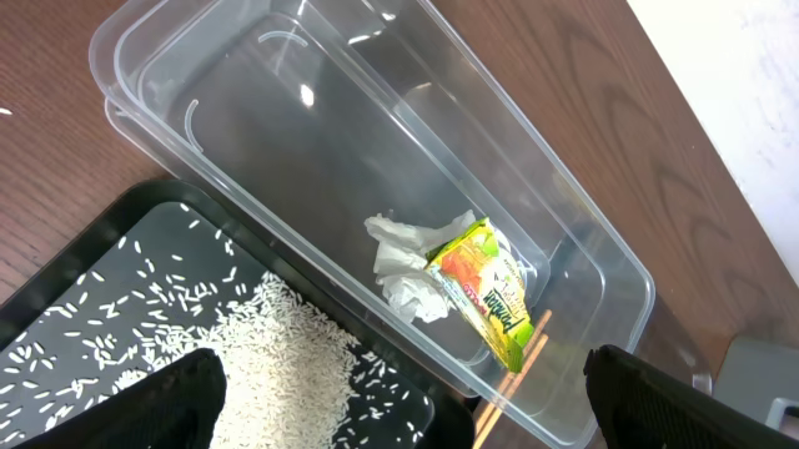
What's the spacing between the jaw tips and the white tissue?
18 cm
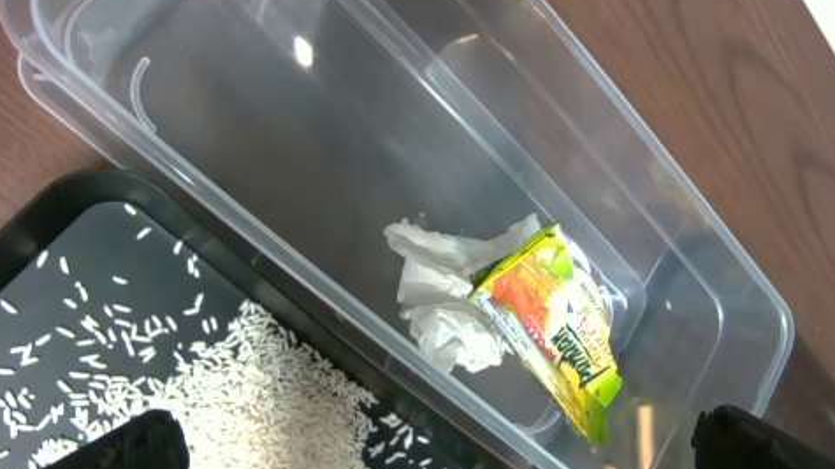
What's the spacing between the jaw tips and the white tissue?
17 cm
